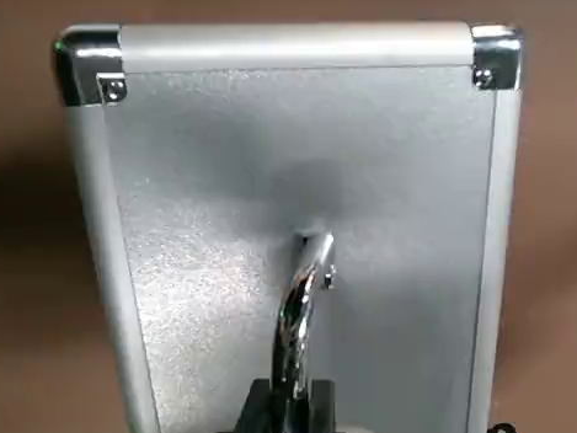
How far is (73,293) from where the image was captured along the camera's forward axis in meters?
0.329

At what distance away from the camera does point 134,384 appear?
0.178 meters

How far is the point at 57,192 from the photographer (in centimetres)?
31.1

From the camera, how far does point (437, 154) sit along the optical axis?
16.9 cm

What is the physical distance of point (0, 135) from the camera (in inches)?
11.73

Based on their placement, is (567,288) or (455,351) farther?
(567,288)

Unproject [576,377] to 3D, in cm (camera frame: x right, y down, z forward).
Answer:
(26.1, 14.5, 40.4)

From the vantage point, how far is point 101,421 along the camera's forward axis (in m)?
0.357

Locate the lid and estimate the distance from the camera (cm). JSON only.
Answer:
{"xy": [293, 183], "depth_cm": 16.7}

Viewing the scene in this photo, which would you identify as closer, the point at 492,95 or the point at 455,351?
the point at 492,95

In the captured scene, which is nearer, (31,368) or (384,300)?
(384,300)

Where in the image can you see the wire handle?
[300, 308]

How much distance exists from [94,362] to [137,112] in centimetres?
25.2

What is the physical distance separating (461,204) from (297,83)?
2.93 inches

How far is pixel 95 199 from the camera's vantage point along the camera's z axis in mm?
159

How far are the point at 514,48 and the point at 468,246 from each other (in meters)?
0.072

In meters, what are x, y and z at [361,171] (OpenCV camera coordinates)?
(0.026, -0.015, 0.168)

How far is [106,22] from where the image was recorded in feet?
0.944

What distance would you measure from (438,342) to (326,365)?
47 mm
